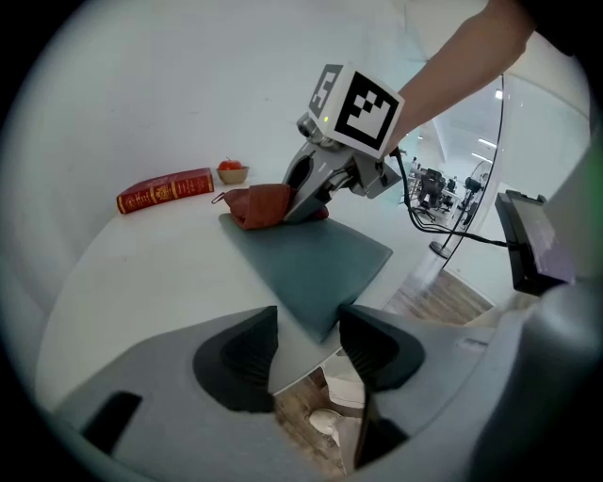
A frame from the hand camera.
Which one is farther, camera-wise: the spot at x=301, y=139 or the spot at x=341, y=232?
The spot at x=301, y=139 sits farther back.

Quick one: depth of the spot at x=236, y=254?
About 0.165 m from the camera.

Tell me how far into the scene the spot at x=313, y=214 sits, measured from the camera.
Maybe 0.215 m.

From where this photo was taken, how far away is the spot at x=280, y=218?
The depth is 0.187 m.

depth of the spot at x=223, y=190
Somewhere near 0.373 m.

